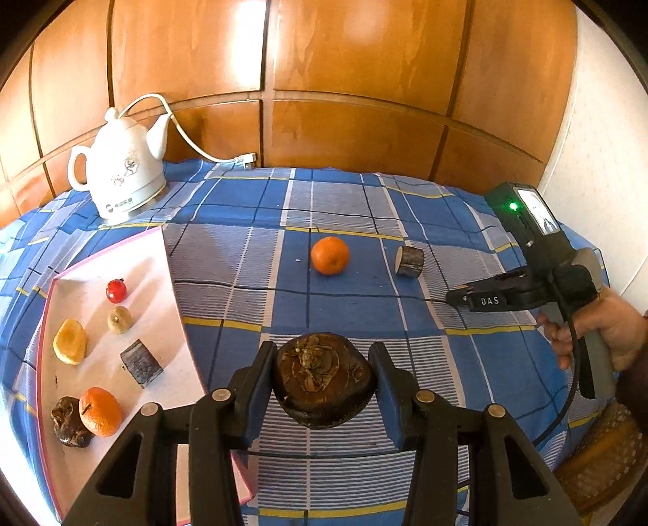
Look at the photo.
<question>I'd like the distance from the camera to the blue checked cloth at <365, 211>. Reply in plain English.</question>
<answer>The estimated depth of the blue checked cloth at <365, 211> from the camera is 37.1 centimetres.</answer>
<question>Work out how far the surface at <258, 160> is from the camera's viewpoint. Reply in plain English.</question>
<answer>The depth of the surface at <258, 160> is 47.0 centimetres.</answer>
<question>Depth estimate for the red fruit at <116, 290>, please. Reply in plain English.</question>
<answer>The camera sees the red fruit at <116, 290> at a depth of 19.3 centimetres.</answer>
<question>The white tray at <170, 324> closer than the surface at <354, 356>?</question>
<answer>no</answer>
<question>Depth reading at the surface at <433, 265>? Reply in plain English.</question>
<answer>Measured from the camera, the surface at <433, 265> is 30.1 centimetres away.</answer>
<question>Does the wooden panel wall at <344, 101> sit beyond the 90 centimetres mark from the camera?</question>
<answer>no</answer>
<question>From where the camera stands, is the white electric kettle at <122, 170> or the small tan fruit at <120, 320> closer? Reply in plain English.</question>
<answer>Between the white electric kettle at <122, 170> and the small tan fruit at <120, 320>, the one that comes first in depth is the small tan fruit.</answer>
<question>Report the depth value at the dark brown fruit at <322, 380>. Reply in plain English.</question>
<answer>The camera sees the dark brown fruit at <322, 380> at a depth of 9.1 centimetres.</answer>
